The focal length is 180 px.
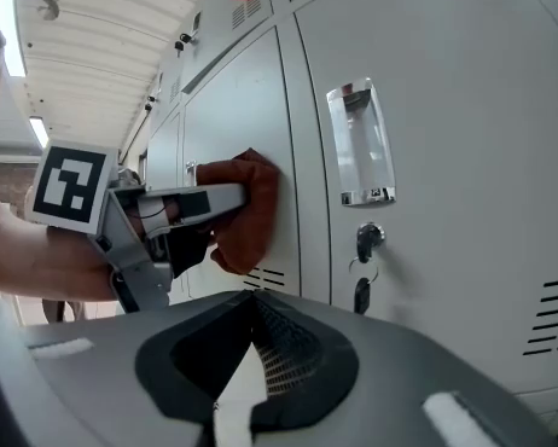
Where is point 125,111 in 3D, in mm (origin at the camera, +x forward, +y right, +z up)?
(1787, -2202, 1586)

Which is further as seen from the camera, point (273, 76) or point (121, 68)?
point (121, 68)

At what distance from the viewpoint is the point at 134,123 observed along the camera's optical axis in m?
2.00

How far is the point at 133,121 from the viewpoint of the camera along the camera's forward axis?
6.744ft

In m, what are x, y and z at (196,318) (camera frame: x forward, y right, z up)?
(0.072, -0.035, -0.043)

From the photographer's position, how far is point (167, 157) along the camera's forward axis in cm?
37.3

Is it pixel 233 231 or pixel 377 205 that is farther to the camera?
pixel 233 231

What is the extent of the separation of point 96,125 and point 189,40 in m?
3.25

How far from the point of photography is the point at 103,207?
9.3 centimetres

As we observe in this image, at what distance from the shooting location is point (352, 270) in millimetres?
147

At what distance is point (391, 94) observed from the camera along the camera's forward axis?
111 mm

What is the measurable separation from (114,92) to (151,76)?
600 mm

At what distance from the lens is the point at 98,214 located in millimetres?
90

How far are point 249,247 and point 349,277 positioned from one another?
9.6 centimetres

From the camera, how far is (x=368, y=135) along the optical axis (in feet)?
0.42

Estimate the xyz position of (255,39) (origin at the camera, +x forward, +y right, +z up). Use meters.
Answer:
(0.182, -0.025, 0.257)

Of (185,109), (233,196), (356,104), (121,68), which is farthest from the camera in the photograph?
(121,68)

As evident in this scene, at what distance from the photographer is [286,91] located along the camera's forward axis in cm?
16.6

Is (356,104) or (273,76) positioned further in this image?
(273,76)

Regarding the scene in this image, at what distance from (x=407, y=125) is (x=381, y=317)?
14.6 centimetres

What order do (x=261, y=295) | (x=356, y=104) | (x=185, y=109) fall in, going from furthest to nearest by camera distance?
(x=185, y=109)
(x=356, y=104)
(x=261, y=295)

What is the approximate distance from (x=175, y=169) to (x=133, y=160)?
378.2 centimetres

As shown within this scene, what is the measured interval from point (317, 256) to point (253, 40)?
0.972ft
